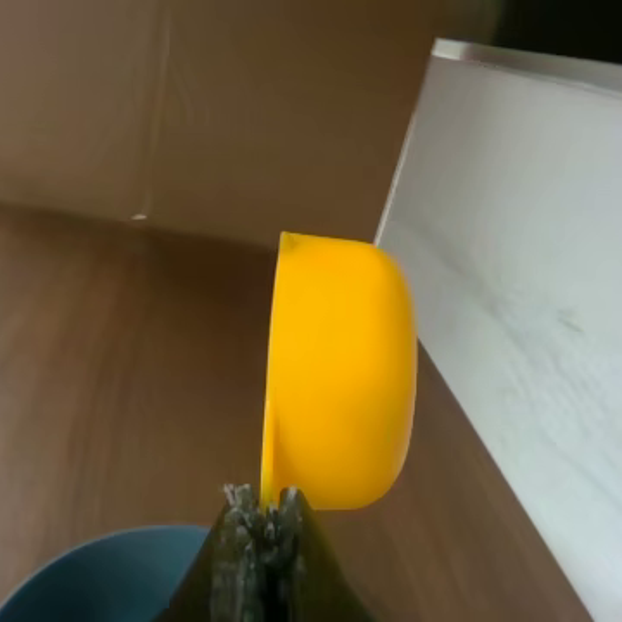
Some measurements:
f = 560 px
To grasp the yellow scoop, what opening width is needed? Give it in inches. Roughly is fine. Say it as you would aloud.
One inch
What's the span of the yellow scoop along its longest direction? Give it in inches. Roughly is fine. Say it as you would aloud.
Two inches
